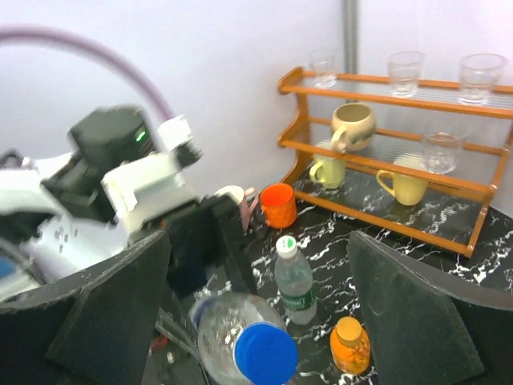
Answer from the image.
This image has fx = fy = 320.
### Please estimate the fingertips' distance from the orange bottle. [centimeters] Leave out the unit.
41.8

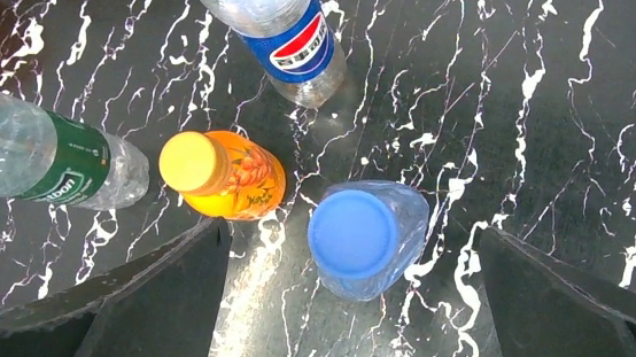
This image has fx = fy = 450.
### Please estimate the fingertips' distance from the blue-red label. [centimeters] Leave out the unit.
17.7

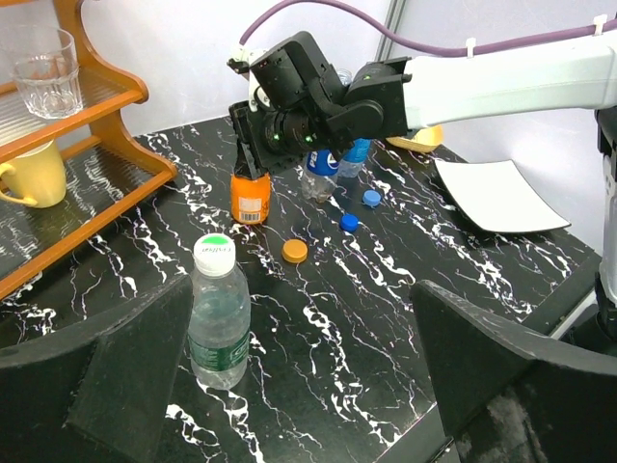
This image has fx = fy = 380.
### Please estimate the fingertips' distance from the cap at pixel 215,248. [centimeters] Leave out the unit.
16.0

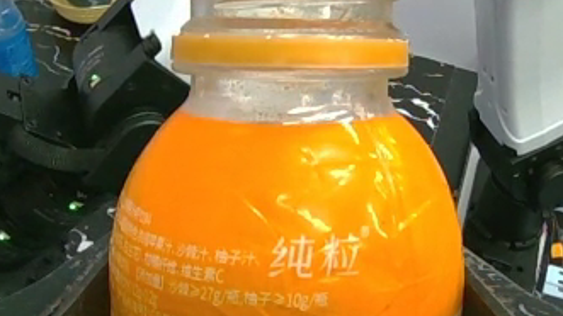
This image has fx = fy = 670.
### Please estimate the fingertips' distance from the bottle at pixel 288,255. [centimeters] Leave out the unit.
5.6

